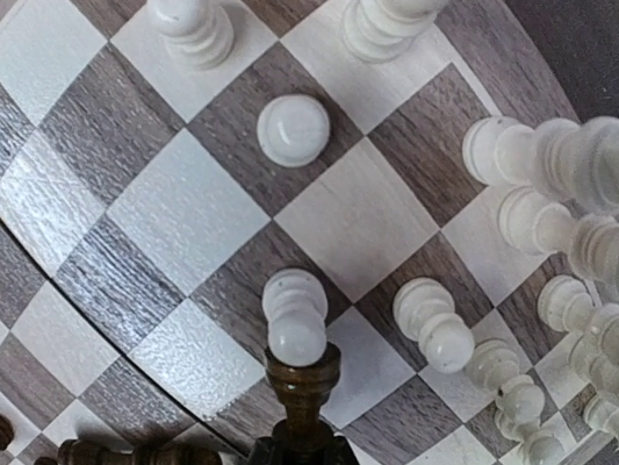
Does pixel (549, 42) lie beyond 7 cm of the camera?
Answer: Yes.
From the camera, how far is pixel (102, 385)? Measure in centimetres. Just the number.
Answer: 10.3
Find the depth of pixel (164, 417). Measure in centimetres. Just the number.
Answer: 10.6
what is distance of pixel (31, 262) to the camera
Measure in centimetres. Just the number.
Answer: 9.2
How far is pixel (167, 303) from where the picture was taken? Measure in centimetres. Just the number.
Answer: 9.7
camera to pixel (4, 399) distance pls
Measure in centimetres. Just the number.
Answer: 10.4
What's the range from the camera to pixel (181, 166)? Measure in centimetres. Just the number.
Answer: 9.0
